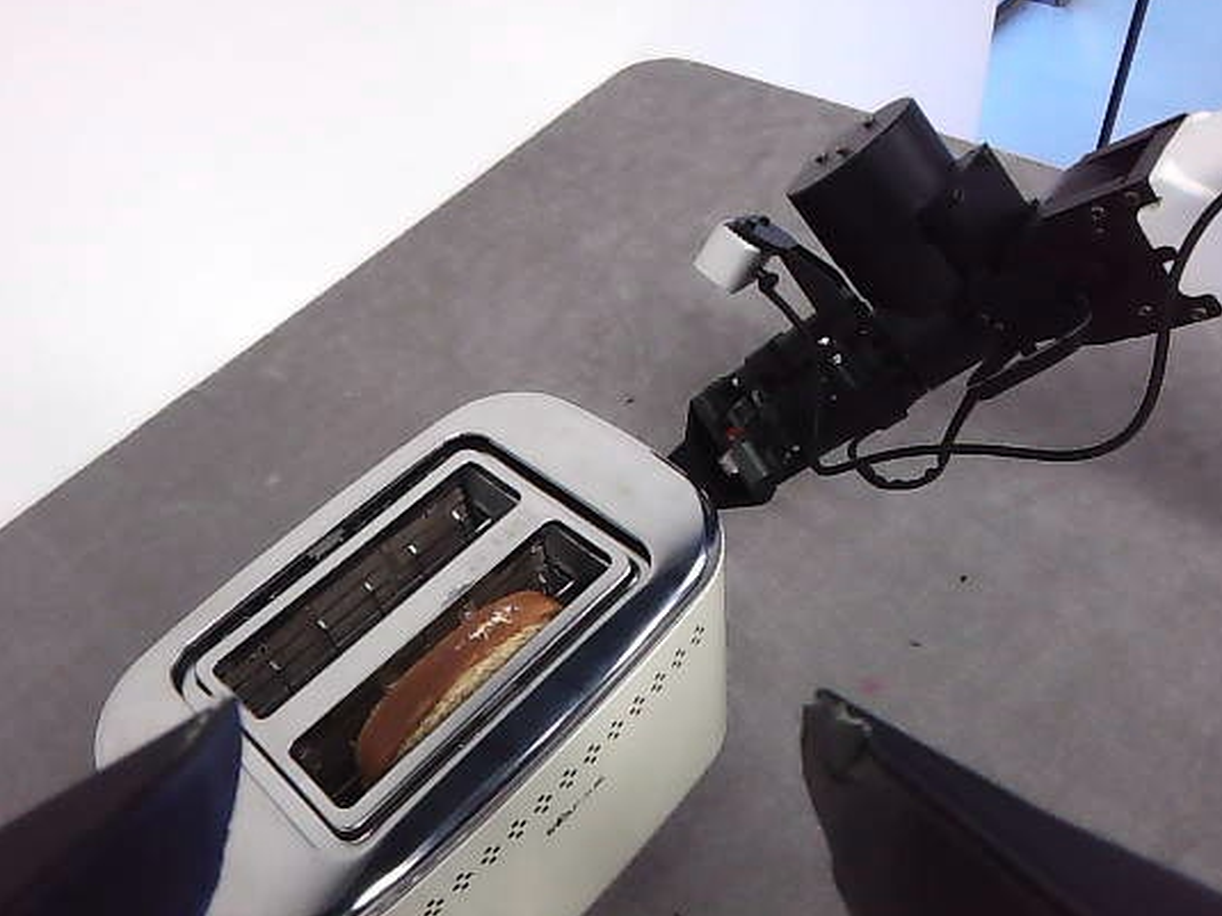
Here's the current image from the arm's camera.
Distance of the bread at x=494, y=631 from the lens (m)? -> 0.402 m
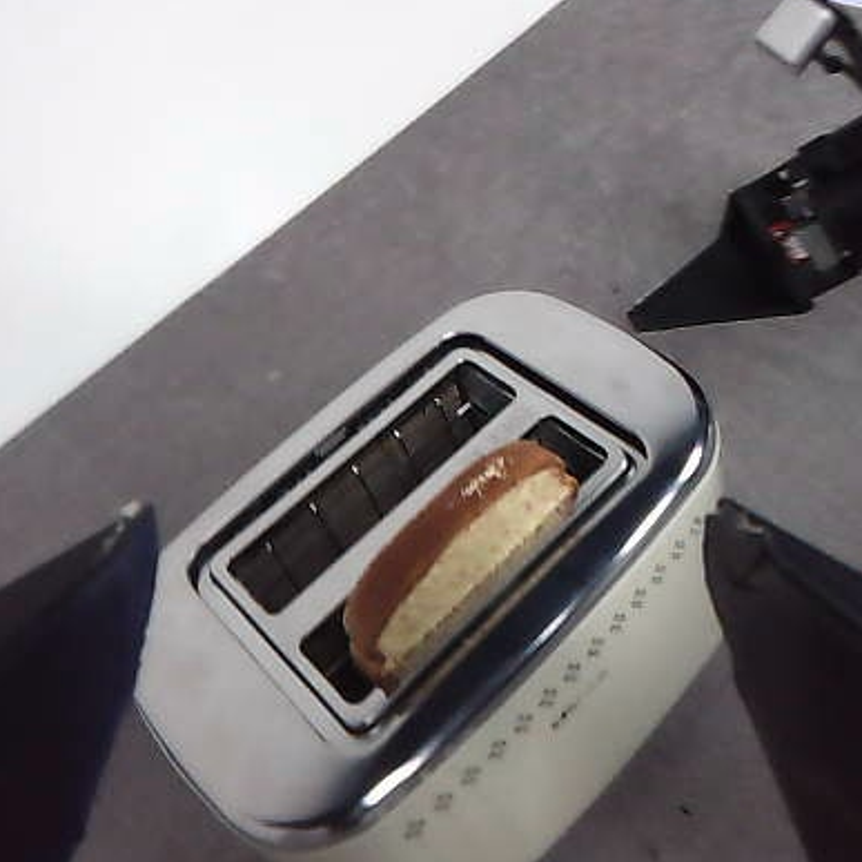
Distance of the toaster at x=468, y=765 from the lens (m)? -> 0.365 m
